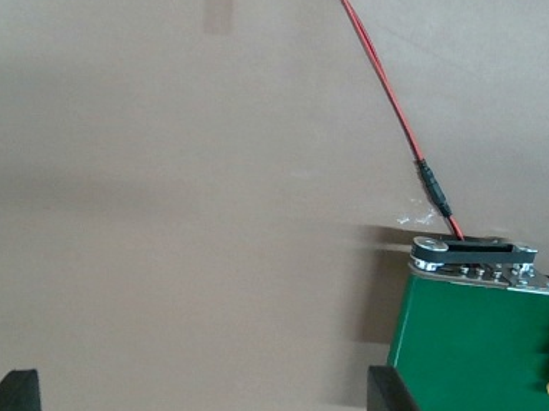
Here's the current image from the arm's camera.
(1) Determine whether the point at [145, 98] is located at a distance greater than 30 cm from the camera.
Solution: Yes.
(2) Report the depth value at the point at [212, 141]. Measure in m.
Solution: 0.474
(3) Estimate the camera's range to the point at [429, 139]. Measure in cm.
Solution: 49.7
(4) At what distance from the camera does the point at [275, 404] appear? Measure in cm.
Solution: 55.8
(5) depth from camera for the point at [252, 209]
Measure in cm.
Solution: 49.6
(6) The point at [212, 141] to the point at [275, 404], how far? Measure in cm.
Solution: 27.0
